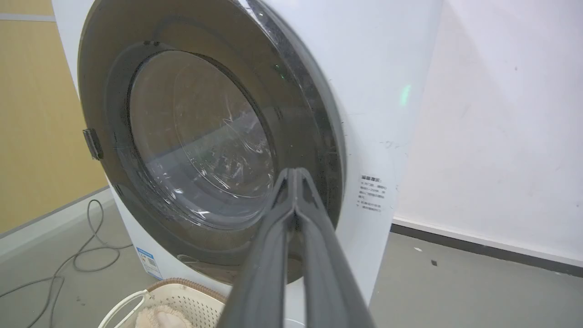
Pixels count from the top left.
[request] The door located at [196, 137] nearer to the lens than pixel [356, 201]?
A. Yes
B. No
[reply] B.
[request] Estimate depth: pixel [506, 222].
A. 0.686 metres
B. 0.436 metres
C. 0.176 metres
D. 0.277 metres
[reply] A.
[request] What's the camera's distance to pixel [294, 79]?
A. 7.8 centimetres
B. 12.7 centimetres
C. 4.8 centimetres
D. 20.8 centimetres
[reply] D.
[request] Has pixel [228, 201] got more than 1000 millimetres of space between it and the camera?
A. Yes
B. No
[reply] B.
